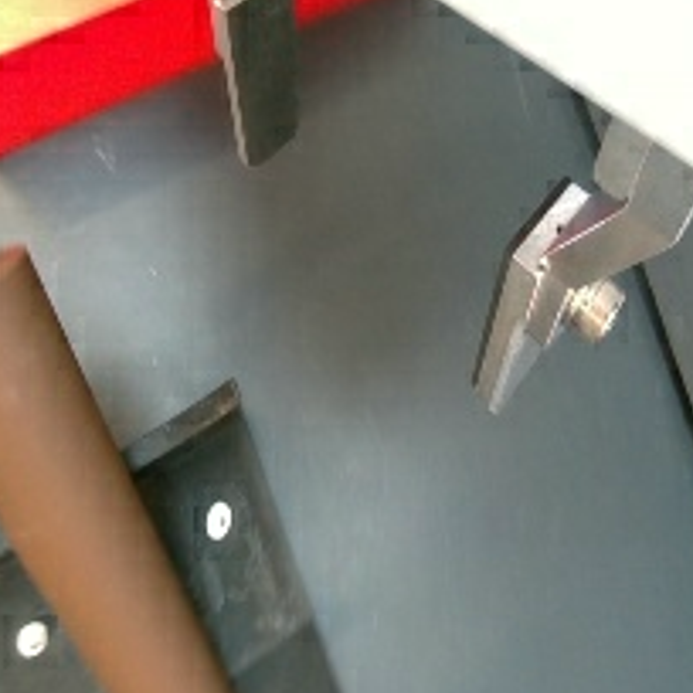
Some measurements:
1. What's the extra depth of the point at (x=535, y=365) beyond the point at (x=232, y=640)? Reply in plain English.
The depth of the point at (x=535, y=365) minus the depth of the point at (x=232, y=640) comes out to 4.5 cm.
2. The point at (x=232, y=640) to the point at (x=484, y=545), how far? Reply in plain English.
From the point at (x=232, y=640) to the point at (x=484, y=545) it is 11.7 cm.
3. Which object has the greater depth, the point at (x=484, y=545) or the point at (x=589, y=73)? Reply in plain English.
In terms of distance to the camera, between the point at (x=484, y=545) and the point at (x=589, y=73) the larger belongs to the point at (x=484, y=545).
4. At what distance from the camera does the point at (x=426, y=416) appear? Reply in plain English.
The distance from the camera to the point at (x=426, y=416) is 24.9 cm.
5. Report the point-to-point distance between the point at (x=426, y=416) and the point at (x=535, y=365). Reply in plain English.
The distance from the point at (x=426, y=416) to the point at (x=535, y=365) is 6.0 cm.
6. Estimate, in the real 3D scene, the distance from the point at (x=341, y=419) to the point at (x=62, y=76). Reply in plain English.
Measured point to point, the point at (x=341, y=419) and the point at (x=62, y=76) are 15.6 cm apart.
